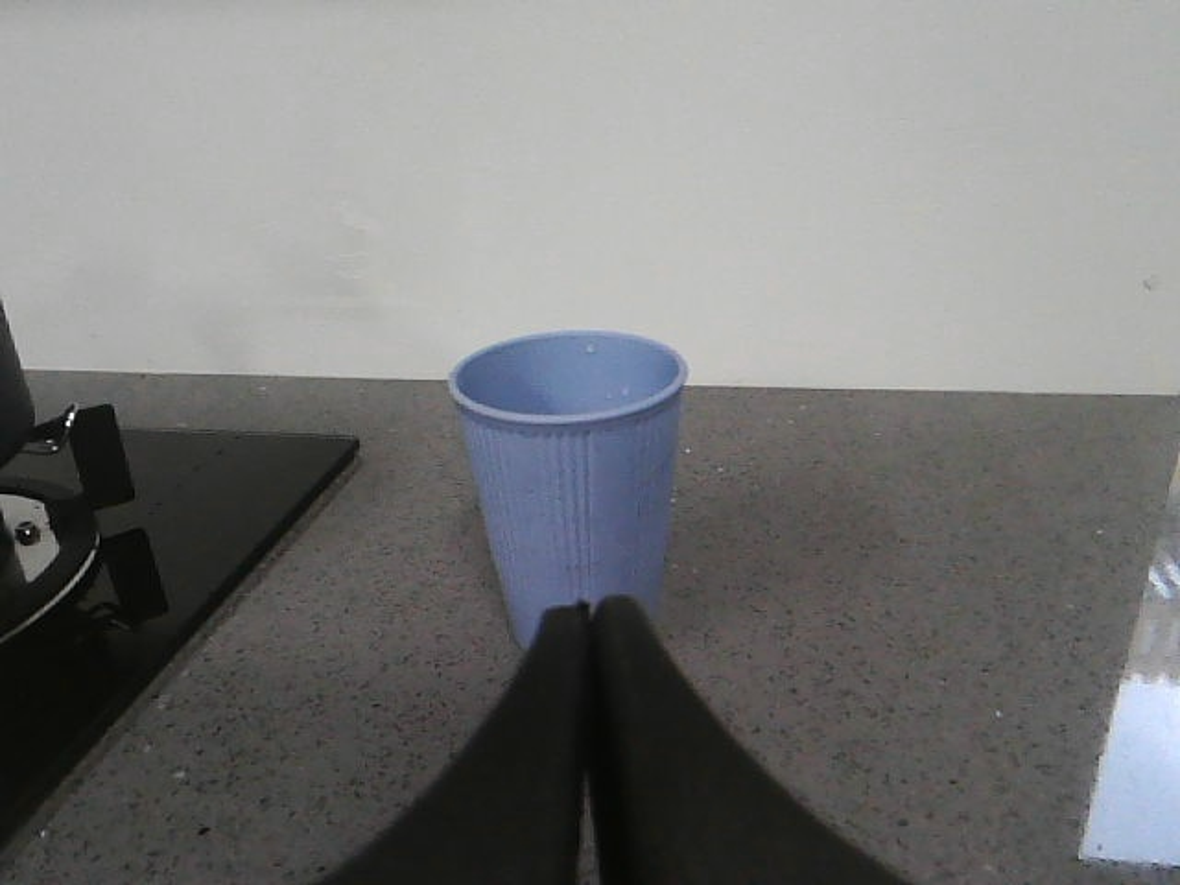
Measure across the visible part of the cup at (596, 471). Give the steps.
Actual size ≈ 6.8 cm
Edges: (480, 501), (675, 451)
Size in the image = √((675 - 480)² + (501 - 451)²) = 201 px
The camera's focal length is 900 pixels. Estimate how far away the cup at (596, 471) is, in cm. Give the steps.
Distance from the camera = focal length × actual size / size in the image = 900 × 6.8 / 201 = 30.4 cm
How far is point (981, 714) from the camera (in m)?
0.303
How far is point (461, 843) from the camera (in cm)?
6.0
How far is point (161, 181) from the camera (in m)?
0.567
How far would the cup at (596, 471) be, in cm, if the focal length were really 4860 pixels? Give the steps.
Distance from the camera = focal length × actual size / size in the image = 4860 × 6.8 / 201 = 164.4 cm
